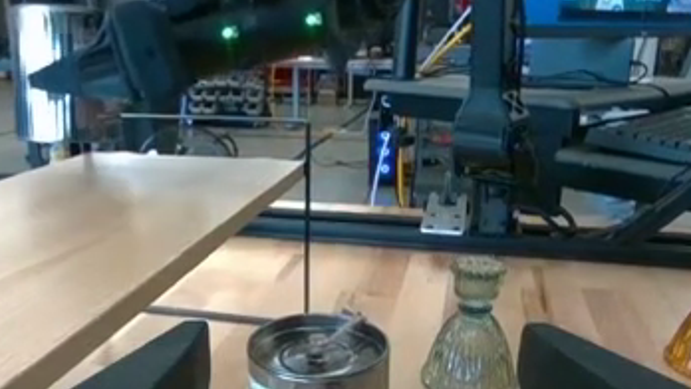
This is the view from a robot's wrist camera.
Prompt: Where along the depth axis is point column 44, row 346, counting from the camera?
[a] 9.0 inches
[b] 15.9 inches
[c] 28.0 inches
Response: a

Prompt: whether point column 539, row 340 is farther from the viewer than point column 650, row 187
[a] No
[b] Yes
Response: a

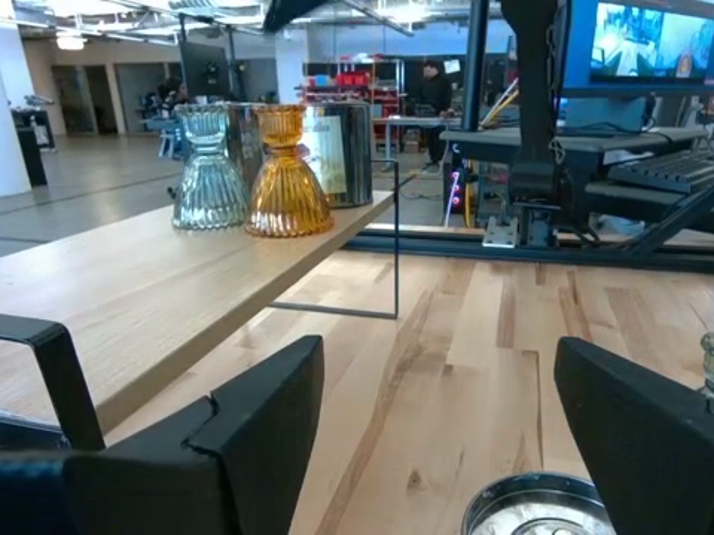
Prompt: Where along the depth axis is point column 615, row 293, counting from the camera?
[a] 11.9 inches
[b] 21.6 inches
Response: b

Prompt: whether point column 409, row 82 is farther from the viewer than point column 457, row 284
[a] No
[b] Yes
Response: b

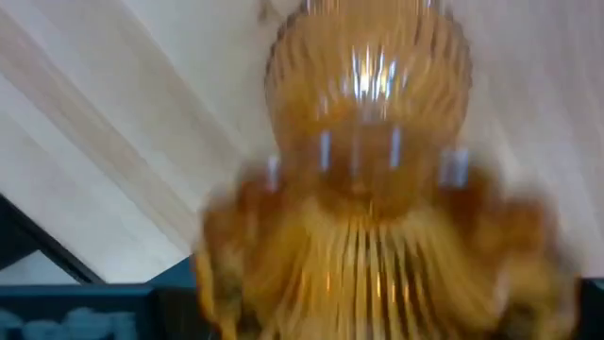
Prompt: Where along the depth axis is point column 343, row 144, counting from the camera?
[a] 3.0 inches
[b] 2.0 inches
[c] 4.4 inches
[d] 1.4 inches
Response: a

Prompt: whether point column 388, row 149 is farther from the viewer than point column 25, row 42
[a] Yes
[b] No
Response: b

